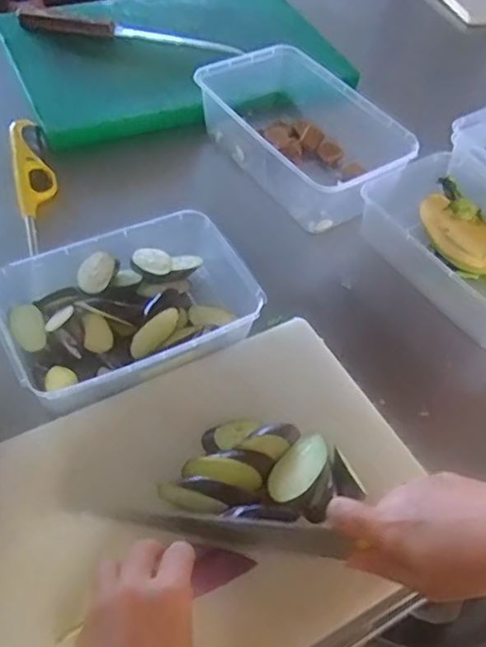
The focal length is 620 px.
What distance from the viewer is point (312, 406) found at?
0.56 m

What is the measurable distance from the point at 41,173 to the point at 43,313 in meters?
0.21

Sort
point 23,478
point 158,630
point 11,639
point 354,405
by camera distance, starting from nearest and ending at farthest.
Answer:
1. point 158,630
2. point 11,639
3. point 23,478
4. point 354,405

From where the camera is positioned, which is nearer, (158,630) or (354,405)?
(158,630)

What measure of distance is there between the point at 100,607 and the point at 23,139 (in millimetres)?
576

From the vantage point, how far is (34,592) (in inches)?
16.74

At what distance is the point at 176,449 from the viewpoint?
52.3 centimetres

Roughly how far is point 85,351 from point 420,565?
329 millimetres

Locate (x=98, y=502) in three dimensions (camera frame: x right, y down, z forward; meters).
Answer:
(-0.113, 0.140, 0.477)

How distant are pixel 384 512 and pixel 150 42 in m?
0.73

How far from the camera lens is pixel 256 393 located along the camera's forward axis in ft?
1.85

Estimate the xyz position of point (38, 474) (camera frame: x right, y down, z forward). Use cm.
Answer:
(-16.1, 11.8, 47.7)

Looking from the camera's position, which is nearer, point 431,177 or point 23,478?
point 23,478

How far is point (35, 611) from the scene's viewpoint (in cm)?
42.0

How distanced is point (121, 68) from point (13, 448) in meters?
0.58

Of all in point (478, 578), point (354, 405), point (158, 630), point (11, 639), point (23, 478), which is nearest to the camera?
point (158, 630)

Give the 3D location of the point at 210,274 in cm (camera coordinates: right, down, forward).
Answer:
(-3.4, -5.1, 64.6)

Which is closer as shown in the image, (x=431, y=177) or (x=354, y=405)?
(x=354, y=405)

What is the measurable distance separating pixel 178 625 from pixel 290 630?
140 millimetres

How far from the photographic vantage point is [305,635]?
0.44 meters

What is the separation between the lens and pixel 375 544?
403 mm

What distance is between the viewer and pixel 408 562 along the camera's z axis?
38.8cm

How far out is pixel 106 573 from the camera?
0.37 meters
